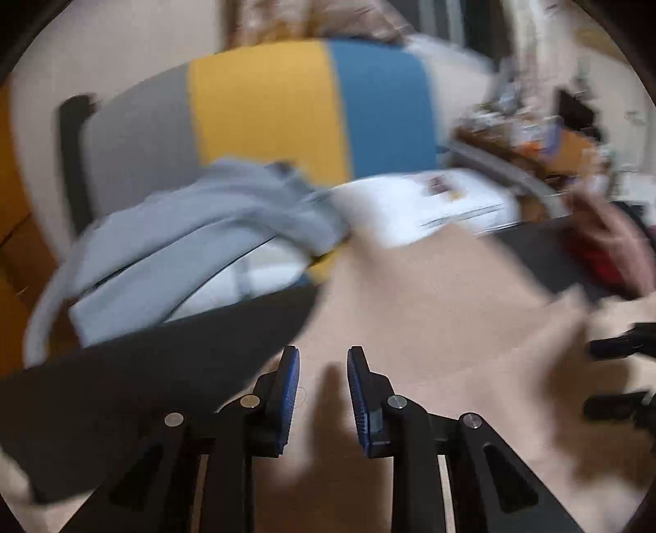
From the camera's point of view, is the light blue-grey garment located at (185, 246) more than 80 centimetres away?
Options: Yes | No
No
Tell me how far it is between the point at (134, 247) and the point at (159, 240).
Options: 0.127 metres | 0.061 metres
0.061 metres
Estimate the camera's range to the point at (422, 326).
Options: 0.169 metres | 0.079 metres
0.169 metres
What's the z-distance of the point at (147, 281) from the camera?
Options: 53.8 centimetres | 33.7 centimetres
33.7 centimetres
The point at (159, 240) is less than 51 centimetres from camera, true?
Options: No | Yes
Yes
